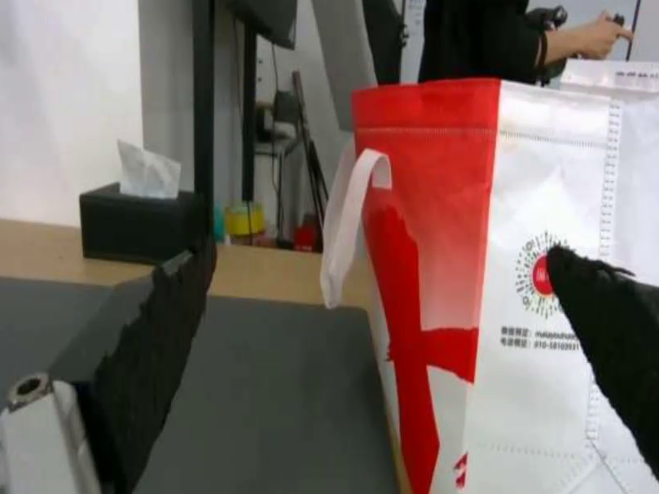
Estimate the distance from the camera to the spot at pixel (485, 47). Tell me briefly.
Answer: That's 108.9 centimetres.
Depth of the spot at pixel (642, 198) from the viewer? Tell me briefly.
Answer: It's roughly 26.2 centimetres from the lens.
does the spot at pixel (484, 206) sit closer to the lens than the spot at pixel (96, 343) does
Answer yes or no.
Answer: No.
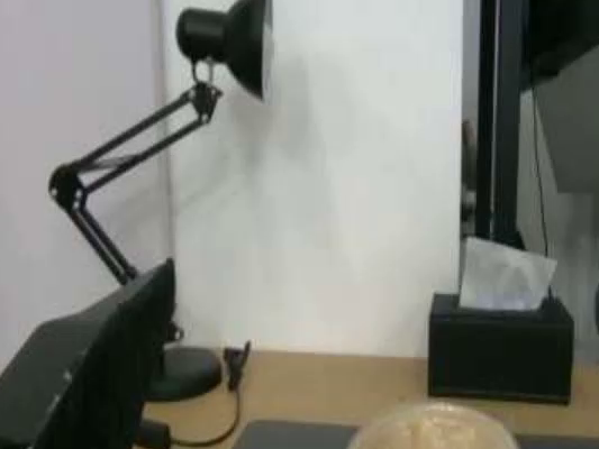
Estimate the distance from the camera to the spot at pixel (529, 419). Tell me briefly.
Answer: That's 69.3 centimetres.
Depth of the spot at pixel (208, 447) from the viewer? Tell me briefly.
Answer: It's roughly 67.4 centimetres from the lens.
does the spot at pixel (259, 152) sit closer to the lens than the spot at pixel (528, 156) does
Answer yes or no.
Answer: Yes.
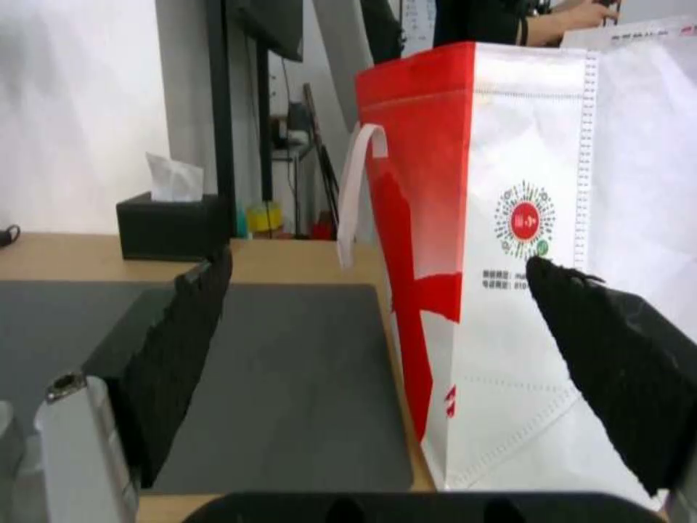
Estimate the distance from the camera to the spot at pixel (118, 187). Tell me briefly.
Answer: That's 89.4 centimetres.
Depth of the spot at pixel (319, 115) from the viewer? Tell me briefly.
Answer: It's roughly 298.3 centimetres from the lens.
does the spot at pixel (309, 213) sit closer to the lens than the spot at pixel (528, 483) does
Answer yes or no.
Answer: No.
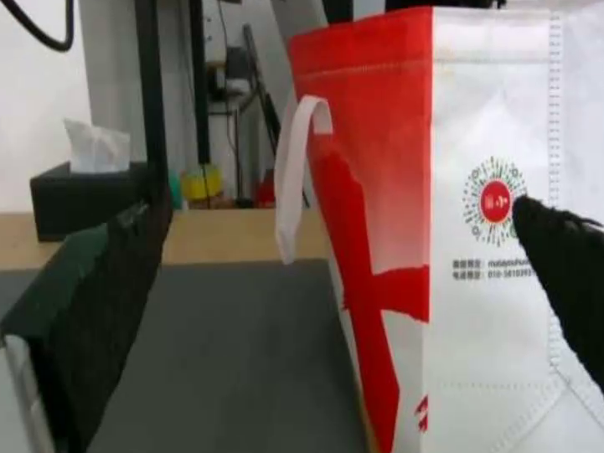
Estimate the distance from the camera to the spot at pixel (519, 342). Tell me briefly.
Answer: That's 28.6 centimetres.
Depth of the spot at pixel (176, 64) from the viewer? Tell me briefly.
Answer: It's roughly 132.5 centimetres from the lens.
does the spot at pixel (83, 1) sit closer to the lens than the spot at pixel (524, 69) does
Answer yes or no.
Answer: No.
